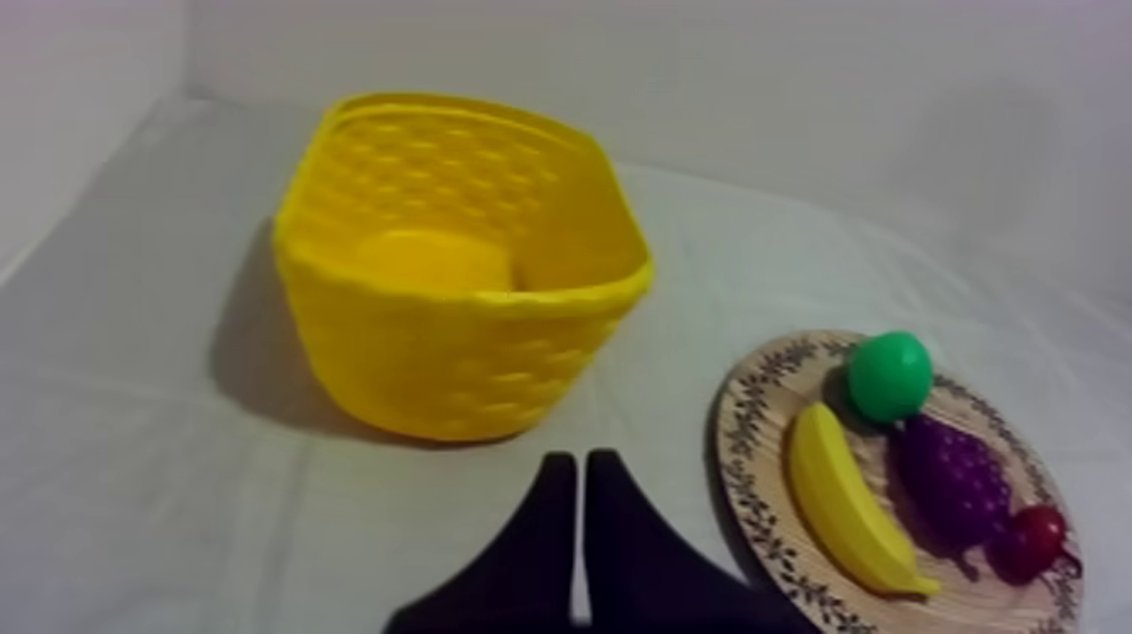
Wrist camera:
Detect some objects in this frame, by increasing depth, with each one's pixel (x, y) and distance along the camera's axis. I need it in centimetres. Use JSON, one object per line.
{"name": "red toy cherry", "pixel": [1033, 540], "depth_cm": 33.6}
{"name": "yellow toy banana", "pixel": [839, 508], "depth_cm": 33.8}
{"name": "purple toy grapes", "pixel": [952, 478], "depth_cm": 35.5}
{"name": "green toy fruit", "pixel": [890, 376], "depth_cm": 41.8}
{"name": "round patterned plate", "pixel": [762, 395], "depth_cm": 43.6}
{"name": "yellow basket", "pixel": [448, 267], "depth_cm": 47.6}

